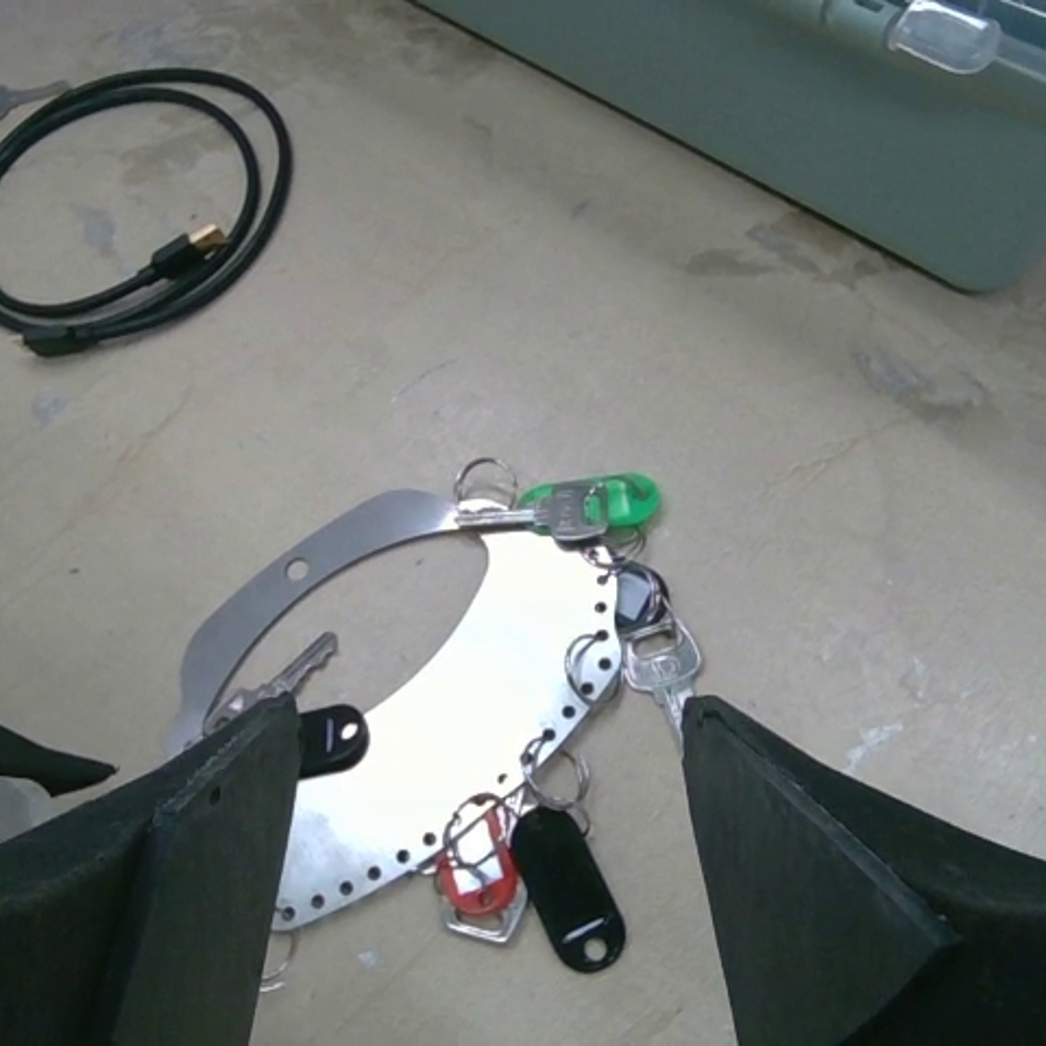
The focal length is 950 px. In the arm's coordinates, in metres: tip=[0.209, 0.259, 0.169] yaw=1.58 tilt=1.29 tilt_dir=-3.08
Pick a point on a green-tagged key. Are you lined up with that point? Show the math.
Green-tagged key: pixel (600, 511)
Going straight down, the gripper lands at: (577, 850)
Offset right in the picture ≈ 0.012 m
Offset up in the picture ≈ 0.112 m
Picture right, in the arm's axes = (cos(yaw), sin(yaw)) = (cos(1.58), sin(1.58)) = (-0.009, 1.000)
Picture up, in the arm's axes = (-sin(yaw), cos(yaw)) = (-1.000, -0.009)
Move = offset right × picture right + offset up × picture up = 0.012 × (-0.009, 1.000) + 0.112 × (-1.000, -0.009) = (-0.112, 0.011) m
Target = tip + move = (0.209, 0.259) + (-0.112, 0.011) = (0.097, 0.270) m
Length of the move = √((-0.112)² + 0.011²) = 0.113 m
Lined up (within 0.02 m)? 0.113 ≥ 0.02, so no
